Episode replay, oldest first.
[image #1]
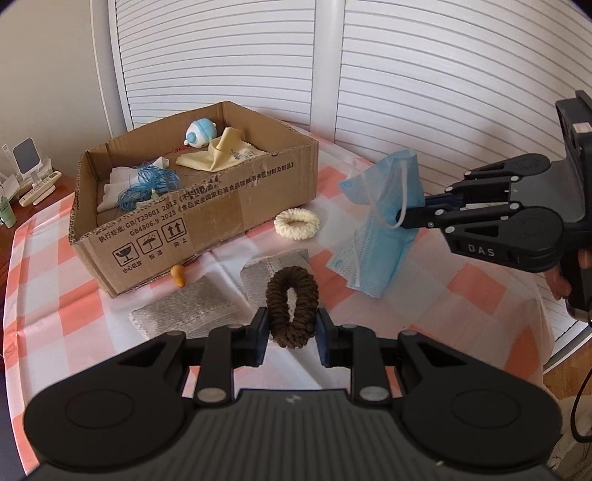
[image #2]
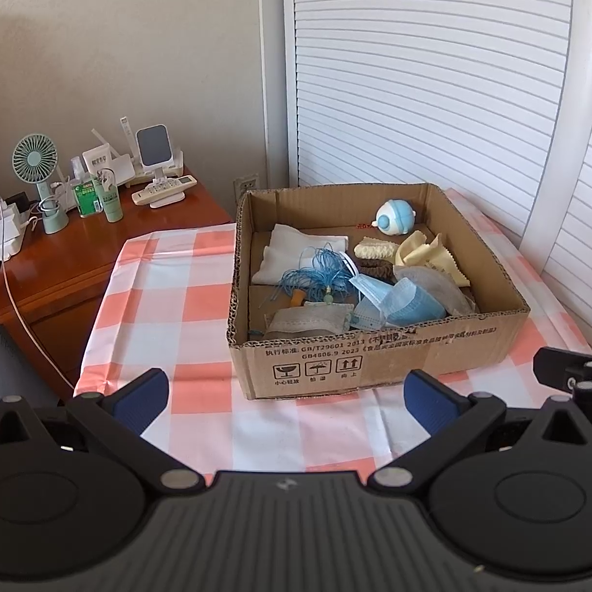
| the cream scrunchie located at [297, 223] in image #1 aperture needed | 0.049 metres |
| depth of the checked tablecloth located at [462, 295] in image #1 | 0.227 metres |
